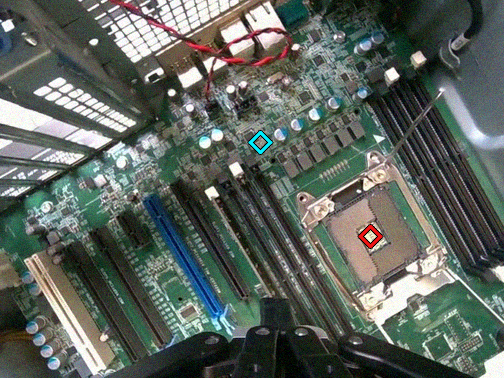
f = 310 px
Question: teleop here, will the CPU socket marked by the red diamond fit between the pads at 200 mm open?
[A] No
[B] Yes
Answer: B

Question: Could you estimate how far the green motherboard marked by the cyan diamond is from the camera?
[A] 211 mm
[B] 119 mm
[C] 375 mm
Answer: A

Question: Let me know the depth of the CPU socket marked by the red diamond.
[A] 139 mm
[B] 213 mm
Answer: B

